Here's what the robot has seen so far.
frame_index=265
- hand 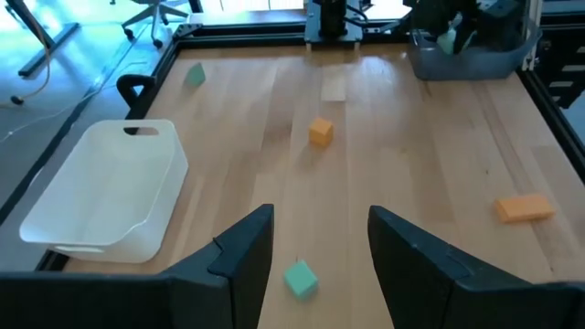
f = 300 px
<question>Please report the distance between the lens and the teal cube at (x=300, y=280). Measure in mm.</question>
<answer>341 millimeters.</answer>
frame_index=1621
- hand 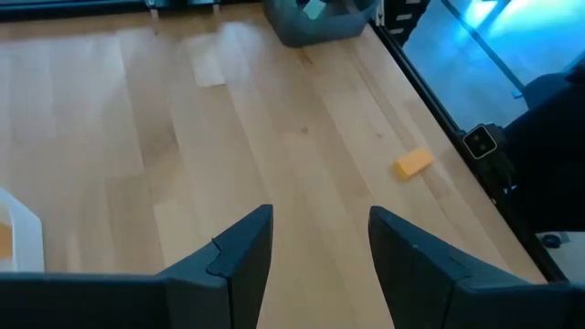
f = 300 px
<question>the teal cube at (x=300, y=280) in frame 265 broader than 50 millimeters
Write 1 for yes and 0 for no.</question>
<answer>0</answer>
